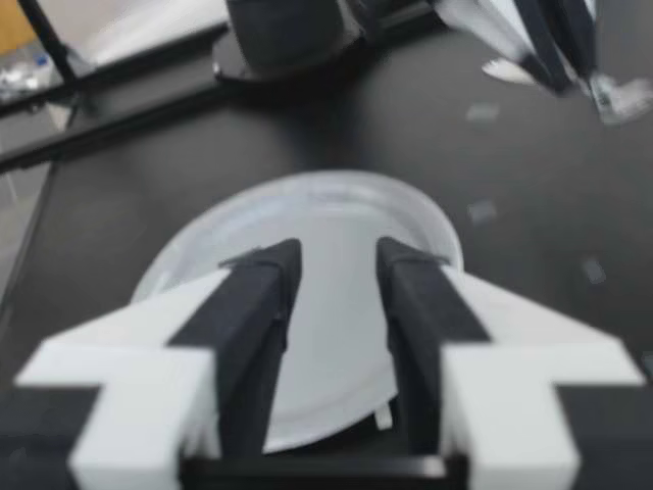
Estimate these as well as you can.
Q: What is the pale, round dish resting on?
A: A dark, flat surface
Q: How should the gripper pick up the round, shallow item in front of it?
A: Grip it gently by the rim
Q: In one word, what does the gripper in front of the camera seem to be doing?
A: Reaching
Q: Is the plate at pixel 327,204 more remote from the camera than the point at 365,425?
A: Yes
